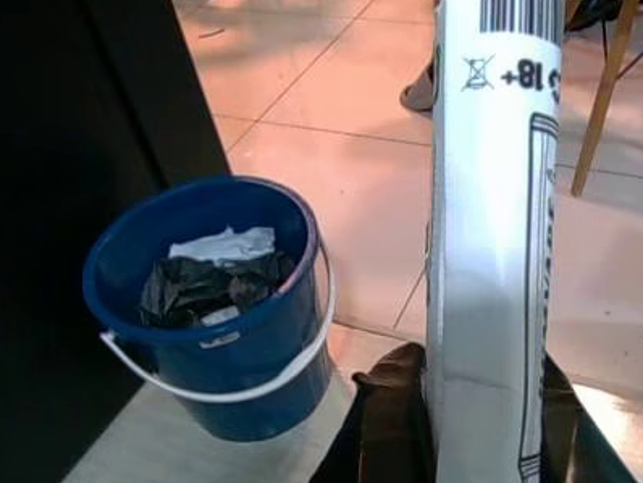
For my depth test, please say which of the bucket at [212, 304] and the tall white packet at [490, 235] is the farther object.
Answer:
Looks like the bucket.
What's the range from the camera to point [285, 380]? Roughly is fine.
Answer:
It's roughly 82 centimeters from the lens.
I want to know how far point [256, 475] is from the camera. Roughly is fine.
Answer:
89 centimeters from the camera.
